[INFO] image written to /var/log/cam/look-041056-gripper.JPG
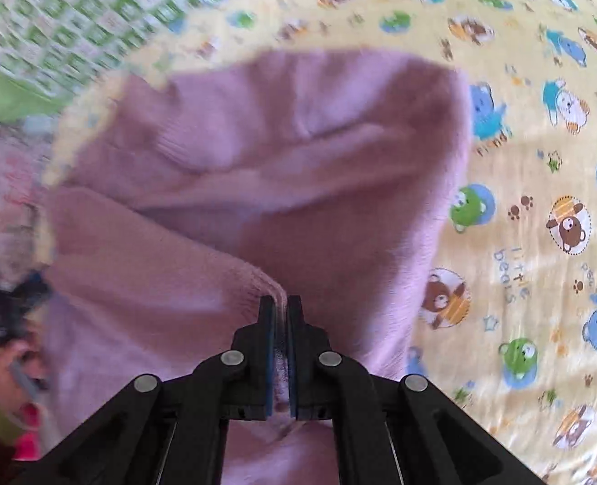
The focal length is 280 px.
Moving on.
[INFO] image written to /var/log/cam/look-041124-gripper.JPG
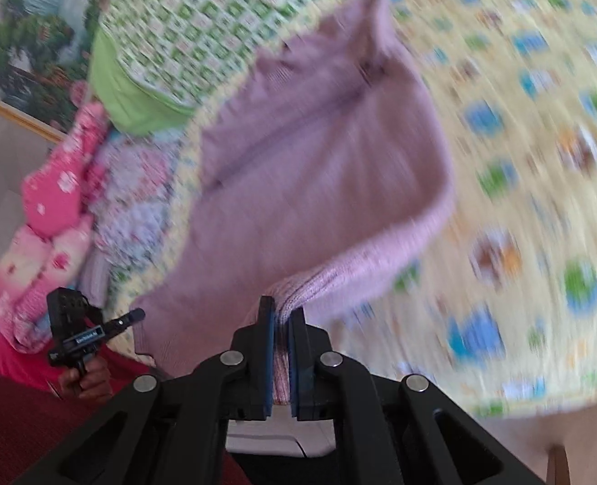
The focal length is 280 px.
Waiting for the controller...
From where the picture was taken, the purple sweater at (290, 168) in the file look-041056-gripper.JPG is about 0.156 m away.
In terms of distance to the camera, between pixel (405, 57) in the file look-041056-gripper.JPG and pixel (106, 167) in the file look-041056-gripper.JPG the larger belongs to pixel (106, 167) in the file look-041056-gripper.JPG.
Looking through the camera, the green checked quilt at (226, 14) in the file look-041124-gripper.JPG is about 0.467 m away.
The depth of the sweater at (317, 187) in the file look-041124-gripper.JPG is 0.287 m.
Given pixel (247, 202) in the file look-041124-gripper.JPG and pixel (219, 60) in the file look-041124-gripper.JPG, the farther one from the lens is pixel (219, 60) in the file look-041124-gripper.JPG.
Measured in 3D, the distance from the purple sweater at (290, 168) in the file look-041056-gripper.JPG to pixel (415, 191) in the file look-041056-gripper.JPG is 0.072 m.
